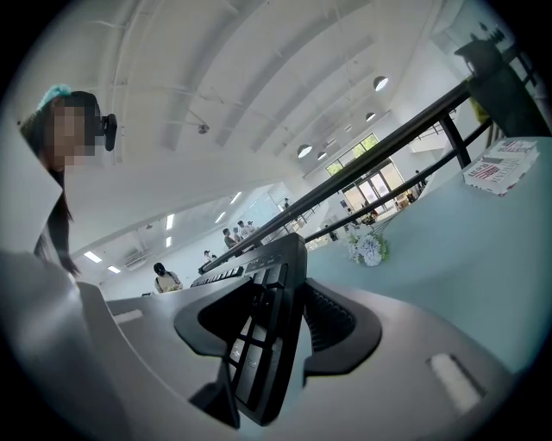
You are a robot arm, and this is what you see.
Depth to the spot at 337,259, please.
That's 43.4 cm.
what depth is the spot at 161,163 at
Looks like 211.5 cm.
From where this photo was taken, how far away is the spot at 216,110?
I'd estimate 229.9 cm.
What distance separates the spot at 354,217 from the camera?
The spot at 354,217 sits about 62.8 cm away.
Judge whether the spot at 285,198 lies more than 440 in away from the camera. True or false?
false
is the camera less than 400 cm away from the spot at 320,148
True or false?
false
